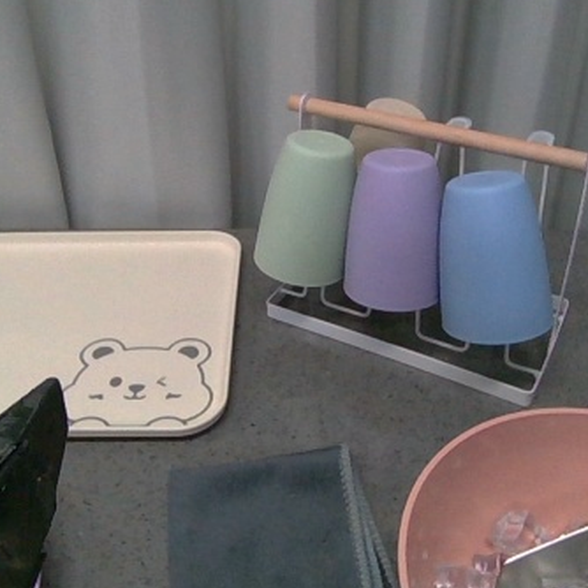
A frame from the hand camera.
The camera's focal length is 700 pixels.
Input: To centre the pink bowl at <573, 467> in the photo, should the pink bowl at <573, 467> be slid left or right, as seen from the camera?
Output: left
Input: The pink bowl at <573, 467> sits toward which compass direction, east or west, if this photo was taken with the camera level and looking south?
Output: west
